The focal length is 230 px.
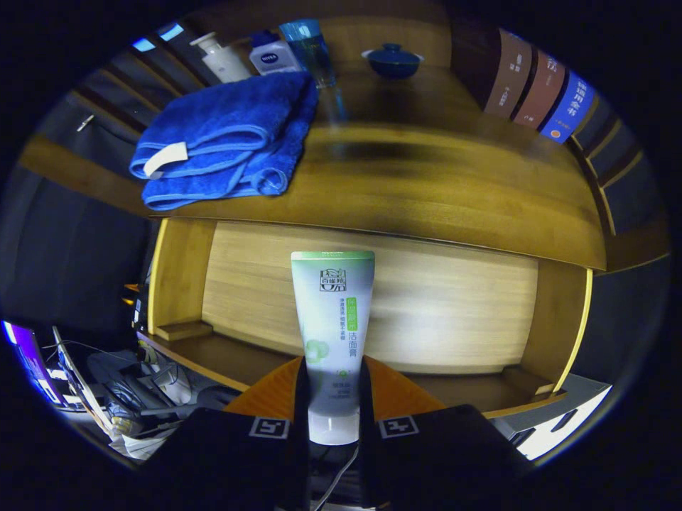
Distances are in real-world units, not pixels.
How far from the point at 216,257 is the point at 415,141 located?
1.036 ft

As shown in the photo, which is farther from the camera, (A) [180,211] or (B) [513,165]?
(A) [180,211]

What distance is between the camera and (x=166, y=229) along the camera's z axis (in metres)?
0.230

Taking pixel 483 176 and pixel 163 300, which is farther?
pixel 163 300

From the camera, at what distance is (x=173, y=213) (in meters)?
0.207

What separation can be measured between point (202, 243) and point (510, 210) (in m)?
0.376

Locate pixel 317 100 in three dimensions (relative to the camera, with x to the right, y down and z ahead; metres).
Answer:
(-0.025, -0.200, 0.204)

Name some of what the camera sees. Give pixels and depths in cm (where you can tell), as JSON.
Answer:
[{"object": "wooden countertop", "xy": [444, 191], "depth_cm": 16.6}, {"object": "blue lidded bowl", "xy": [393, 60]}, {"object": "white bottle", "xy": [273, 55]}, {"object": "pump bottle", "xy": [222, 57]}, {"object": "folded blue towel", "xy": [227, 138], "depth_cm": 15.0}, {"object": "blue bottle", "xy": [310, 46]}]

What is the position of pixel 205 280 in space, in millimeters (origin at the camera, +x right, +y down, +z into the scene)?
(-209, 43, 315)

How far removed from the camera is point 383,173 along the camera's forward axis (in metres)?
0.178

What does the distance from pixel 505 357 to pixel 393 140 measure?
334 mm

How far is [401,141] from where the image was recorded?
18.2 cm

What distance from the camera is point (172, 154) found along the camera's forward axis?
0.149 metres

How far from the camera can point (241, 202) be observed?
0.194 metres

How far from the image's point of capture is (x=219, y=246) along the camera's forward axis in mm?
319

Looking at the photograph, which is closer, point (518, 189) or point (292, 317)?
point (518, 189)

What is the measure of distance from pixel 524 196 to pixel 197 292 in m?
0.424

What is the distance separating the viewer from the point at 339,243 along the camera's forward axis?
288 mm
